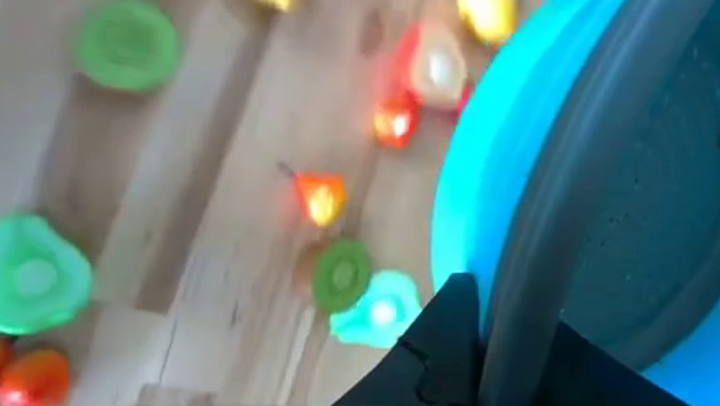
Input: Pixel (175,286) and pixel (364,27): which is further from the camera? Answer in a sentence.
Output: Pixel (364,27) is deeper.
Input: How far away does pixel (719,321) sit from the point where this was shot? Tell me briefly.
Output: Looks like 16.4 cm.
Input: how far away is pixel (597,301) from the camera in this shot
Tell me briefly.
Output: Depth: 14.7 cm.
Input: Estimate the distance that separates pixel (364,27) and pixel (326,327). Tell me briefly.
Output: 21.3 cm or so.
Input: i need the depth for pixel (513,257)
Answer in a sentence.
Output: It's 6.8 cm away.
